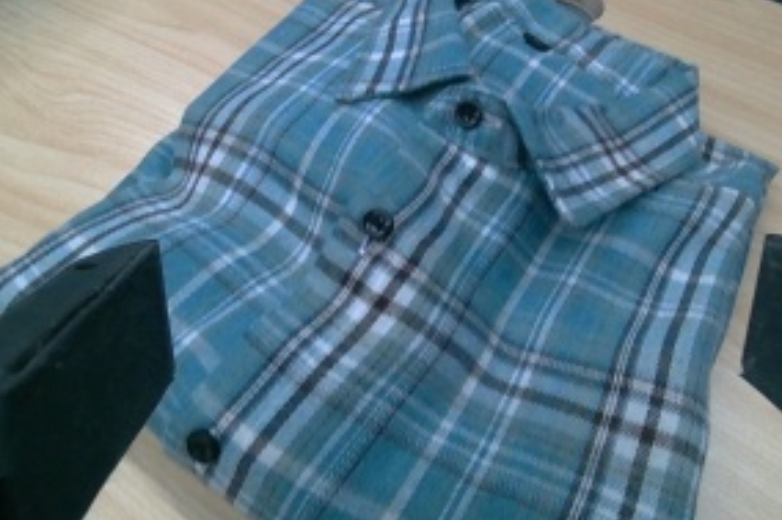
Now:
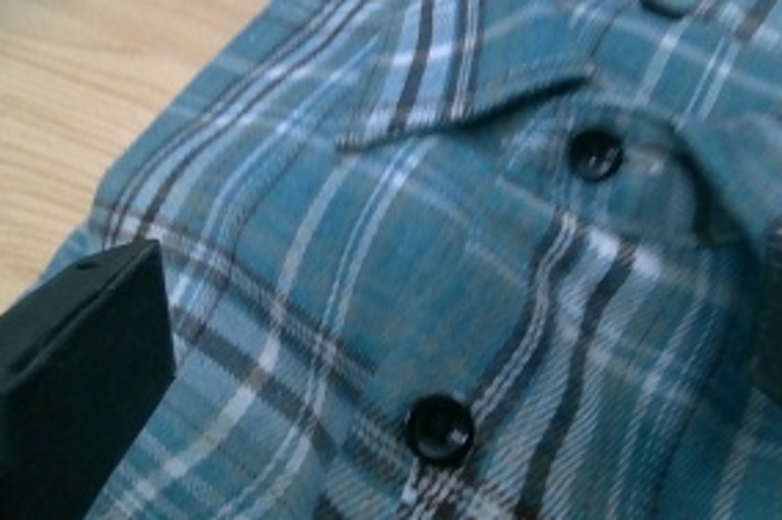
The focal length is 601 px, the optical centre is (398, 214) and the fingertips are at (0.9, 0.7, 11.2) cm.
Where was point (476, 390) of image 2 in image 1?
[396, 211]
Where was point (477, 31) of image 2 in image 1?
[419, 45]
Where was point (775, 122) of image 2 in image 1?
[572, 112]
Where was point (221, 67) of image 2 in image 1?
[262, 48]
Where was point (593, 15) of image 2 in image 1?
[493, 42]
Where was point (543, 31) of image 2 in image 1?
[452, 50]
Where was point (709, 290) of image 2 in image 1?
[520, 190]
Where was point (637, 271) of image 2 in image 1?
[484, 175]
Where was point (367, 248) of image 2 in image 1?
[349, 151]
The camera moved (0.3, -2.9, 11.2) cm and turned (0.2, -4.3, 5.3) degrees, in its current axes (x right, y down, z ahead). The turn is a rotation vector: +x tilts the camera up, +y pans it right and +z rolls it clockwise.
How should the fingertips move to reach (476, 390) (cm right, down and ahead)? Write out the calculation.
Match in image 1: (396, 211)
Lens distortion: small
Corrected for the turn = (396, 211) rotated by (-0.2, 4.3, -5.3) degrees = (441, 211)
Shift in y = 211 - 390 = -179 px
Pixels from centre = 211 - 214 = -3 px
Depth = (focal length * move down - pixels from centre * move ahead) / shift = (601 * (-2.9) - (-3) * 11.2) / (-179) = (-1742.9 - (-33.6)) / (-179) = -1709.3 / (-179) = 9.5 cm
Right of the camera = (x - centre x) * depth / focal length = (476 - 398) * 9.5 / 601 = 1.2 cm
Down from the camera = (y - centre y) * depth / focal length = (390 - 214) * 9.5 / 601 = 2.8 cm
Offset = (right, down, depth) - fingertips = (1.2, 2.8, 9.5) - (0.9, 0.7, 11.2) = (0.3, 2.1, -1.7) cm
Between the fingers? maybe
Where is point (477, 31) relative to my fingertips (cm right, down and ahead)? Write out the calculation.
Match in image 1: (419, 45)
Lens distortion: small
Corrected for the turn = (419, 45) rotated by (-0.2, 4.3, -5.3) degrees = (449, 43)
Shift in x = 449 - 477 = -28 px
Pixels from centre = 449 - 398 = 51 px
Depth = (focal length * move right - pixels from centre * move ahead) / shift = (601 * 0.3 - 51 * 11.2) / (-28) = (180.3 - 571.2) / (-28) = -390.9 / (-28) = 14.0 cm
Right of the camera = (x - centre x) * depth / focal length = (477 - 398) * 14.0 / 601 = 1.8 cm
Down from the camera = (y - centre y) * depth / focal length = (31 - 214) * 14.0 / 601 = -4.3 cm
Offset = (right, down, depth) - fingertips = (1.8, -4.3, 14.0) - (0.9, 0.7, 11.2) = (0.9, -5.0, 2.8) cm
Between the fingers? no
